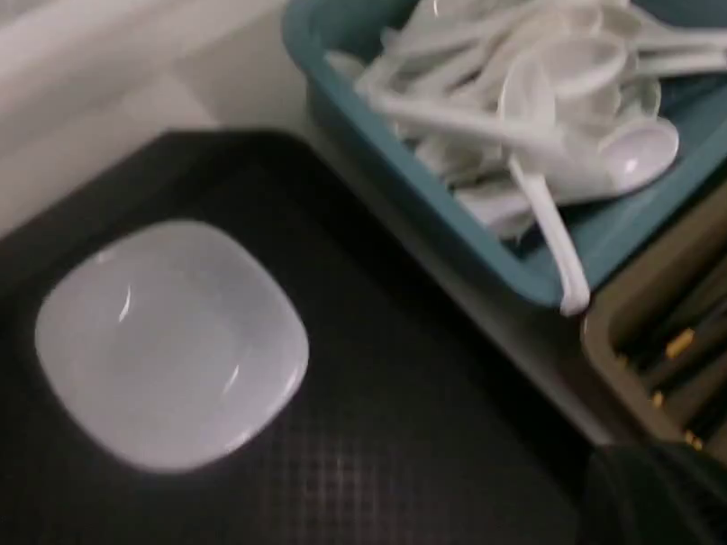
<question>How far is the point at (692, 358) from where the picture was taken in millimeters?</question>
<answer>517 mm</answer>
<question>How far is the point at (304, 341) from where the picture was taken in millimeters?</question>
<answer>433 mm</answer>
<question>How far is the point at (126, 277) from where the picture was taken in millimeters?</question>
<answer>436 mm</answer>
